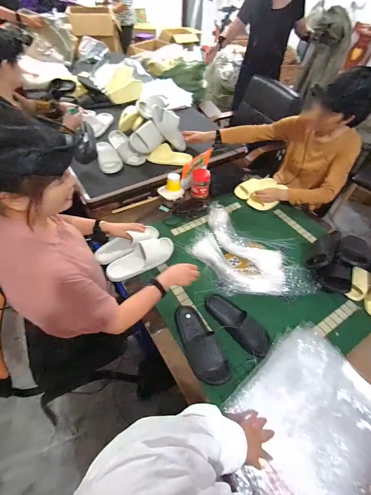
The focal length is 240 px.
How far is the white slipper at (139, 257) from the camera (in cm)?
97.7
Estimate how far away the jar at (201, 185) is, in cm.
123.1
